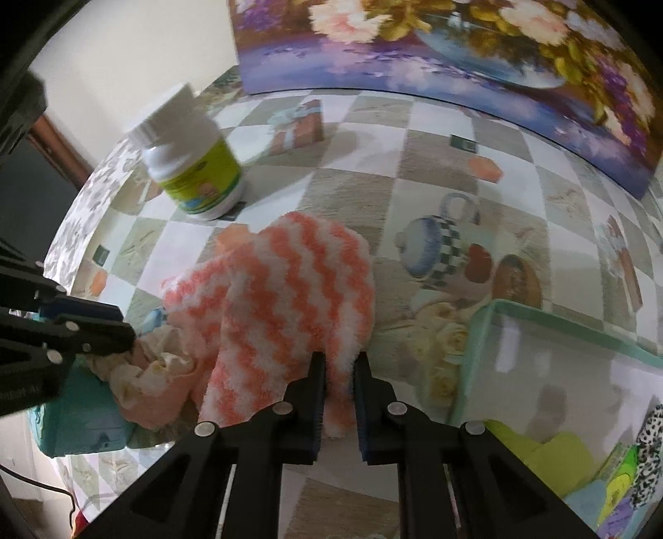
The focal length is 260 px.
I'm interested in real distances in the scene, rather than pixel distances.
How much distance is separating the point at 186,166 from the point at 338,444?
185 mm

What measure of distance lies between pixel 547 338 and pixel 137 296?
30.2 cm

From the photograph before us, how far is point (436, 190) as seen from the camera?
161 mm

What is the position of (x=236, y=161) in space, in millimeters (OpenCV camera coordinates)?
(-75, -98, 164)

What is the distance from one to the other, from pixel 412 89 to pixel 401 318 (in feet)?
0.838

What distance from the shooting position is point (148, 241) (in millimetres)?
188

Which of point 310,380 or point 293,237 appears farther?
point 293,237

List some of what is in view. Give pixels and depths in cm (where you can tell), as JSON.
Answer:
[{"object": "green-yellow label", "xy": [195, 166], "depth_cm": 12.9}, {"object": "painting", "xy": [455, 62]}]

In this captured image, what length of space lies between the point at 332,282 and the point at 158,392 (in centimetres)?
11.0

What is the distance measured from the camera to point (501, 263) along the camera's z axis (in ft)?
0.450

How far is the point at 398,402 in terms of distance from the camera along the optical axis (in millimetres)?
79

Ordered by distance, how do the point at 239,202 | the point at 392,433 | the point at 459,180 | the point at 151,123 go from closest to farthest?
the point at 392,433 → the point at 151,123 → the point at 459,180 → the point at 239,202

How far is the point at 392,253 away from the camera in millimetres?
150

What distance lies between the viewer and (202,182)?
142 millimetres

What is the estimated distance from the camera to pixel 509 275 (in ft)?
0.438

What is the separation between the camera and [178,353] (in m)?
0.124

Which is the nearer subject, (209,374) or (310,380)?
(310,380)

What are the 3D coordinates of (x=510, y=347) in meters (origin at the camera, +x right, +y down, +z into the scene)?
(0.098, 0.031, 0.117)
